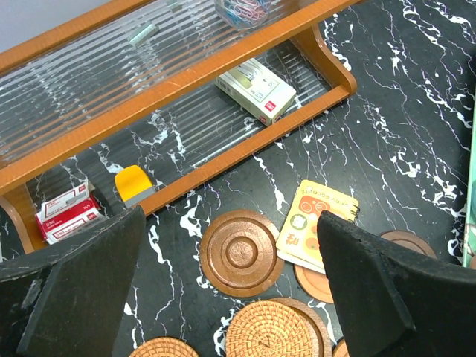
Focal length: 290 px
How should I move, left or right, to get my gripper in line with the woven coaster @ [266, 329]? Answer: Right.
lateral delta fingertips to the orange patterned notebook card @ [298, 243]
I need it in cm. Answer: Right 8.3 centimeters.
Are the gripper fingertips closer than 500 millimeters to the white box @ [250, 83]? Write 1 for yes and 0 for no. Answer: 1
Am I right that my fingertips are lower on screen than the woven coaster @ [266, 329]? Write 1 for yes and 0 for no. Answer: 0.
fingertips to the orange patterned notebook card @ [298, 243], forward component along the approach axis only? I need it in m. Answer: 0.091 meters.
